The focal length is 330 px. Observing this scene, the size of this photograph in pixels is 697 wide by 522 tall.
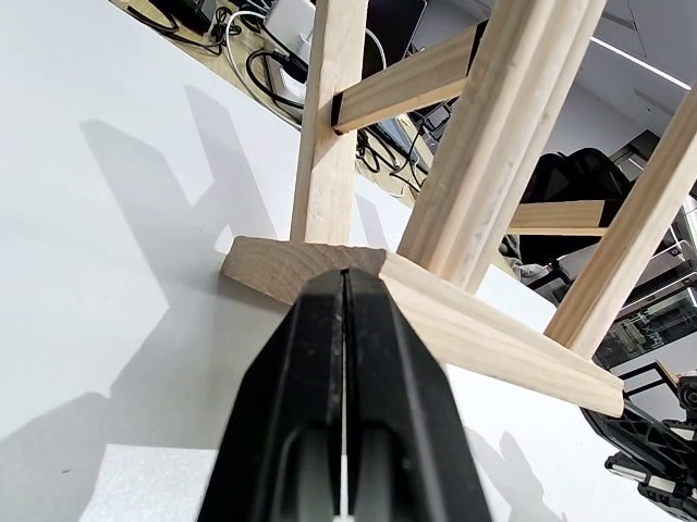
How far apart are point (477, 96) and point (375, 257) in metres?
0.066

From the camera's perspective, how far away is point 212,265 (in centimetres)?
20.1

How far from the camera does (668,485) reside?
0.710ft

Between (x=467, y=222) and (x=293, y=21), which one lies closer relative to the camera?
(x=467, y=222)

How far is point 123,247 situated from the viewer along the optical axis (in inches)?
6.62

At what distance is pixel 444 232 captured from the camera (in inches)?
4.35

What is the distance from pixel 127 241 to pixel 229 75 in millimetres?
335

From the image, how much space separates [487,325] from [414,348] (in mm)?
62

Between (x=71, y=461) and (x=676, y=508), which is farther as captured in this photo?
(x=676, y=508)

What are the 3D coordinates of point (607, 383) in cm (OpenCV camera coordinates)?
(14.1, 6.2, 17.9)

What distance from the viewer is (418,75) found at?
160 mm

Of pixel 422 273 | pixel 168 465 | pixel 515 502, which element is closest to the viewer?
pixel 422 273

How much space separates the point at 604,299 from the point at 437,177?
0.385 ft

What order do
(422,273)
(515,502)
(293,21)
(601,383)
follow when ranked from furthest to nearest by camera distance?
(293,21)
(515,502)
(601,383)
(422,273)

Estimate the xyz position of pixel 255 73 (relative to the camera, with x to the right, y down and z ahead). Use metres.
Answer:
(-0.126, -0.272, 0.459)

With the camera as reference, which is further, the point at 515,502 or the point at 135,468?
the point at 515,502

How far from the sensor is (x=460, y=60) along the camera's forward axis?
13.8 centimetres

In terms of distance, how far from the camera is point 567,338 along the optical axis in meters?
0.164

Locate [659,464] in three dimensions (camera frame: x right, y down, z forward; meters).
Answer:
(0.210, 0.132, 0.218)

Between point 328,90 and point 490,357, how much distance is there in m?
0.172

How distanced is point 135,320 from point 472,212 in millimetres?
152

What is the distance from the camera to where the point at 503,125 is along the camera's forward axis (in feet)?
0.361

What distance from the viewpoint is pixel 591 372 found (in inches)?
6.47
